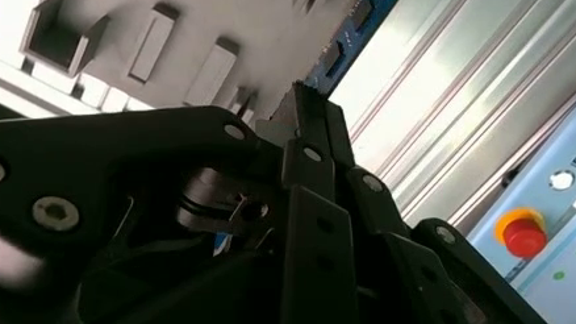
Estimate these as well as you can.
I'm curious how wide the red button is. Report lengths in cm. Reply in plain English.
Around 2.7cm across.
Say the depth of the red button. Report lengths in cm. Reply in plain English.
Roughly 38.0cm.
